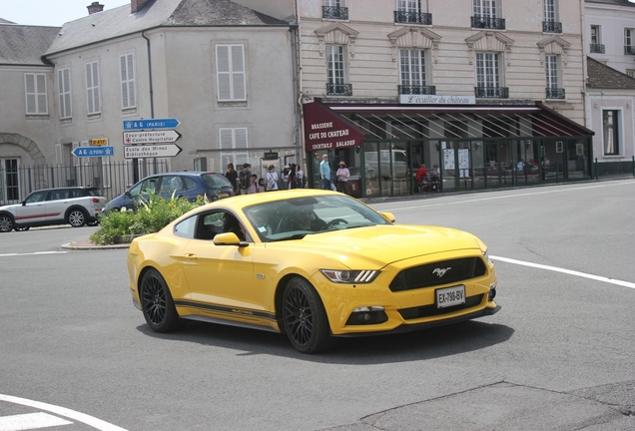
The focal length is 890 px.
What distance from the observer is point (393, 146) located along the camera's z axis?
3809 centimetres

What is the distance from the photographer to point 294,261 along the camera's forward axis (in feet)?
25.0

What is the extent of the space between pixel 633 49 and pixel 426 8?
2464 cm

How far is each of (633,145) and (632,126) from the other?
3.60 ft

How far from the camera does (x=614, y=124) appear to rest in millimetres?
49312

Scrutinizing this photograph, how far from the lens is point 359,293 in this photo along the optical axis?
23.7 feet

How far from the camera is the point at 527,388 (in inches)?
236

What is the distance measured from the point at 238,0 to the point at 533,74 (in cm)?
1598

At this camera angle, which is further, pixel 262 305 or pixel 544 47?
pixel 544 47

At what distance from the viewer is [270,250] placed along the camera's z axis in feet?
26.2

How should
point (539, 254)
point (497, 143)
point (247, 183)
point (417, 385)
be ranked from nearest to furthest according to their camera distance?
point (417, 385) < point (539, 254) < point (247, 183) < point (497, 143)

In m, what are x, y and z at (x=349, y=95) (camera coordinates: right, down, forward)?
(1.45, -5.39, 39.66)

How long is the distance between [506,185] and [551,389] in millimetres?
37087

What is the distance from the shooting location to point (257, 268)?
8023mm

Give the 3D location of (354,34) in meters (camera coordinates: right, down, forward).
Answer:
(1.69, -8.17, 39.94)

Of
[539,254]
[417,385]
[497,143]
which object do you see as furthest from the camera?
[497,143]

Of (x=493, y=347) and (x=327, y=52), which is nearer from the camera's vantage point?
(x=493, y=347)

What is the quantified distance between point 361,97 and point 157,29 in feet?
31.1

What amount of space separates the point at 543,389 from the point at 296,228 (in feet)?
10.5

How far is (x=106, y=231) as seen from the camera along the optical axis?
67.3ft

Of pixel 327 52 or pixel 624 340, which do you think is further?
pixel 327 52

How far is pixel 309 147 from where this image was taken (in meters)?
38.3

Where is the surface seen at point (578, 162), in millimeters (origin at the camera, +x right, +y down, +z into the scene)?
(13446, -2751, 45594)
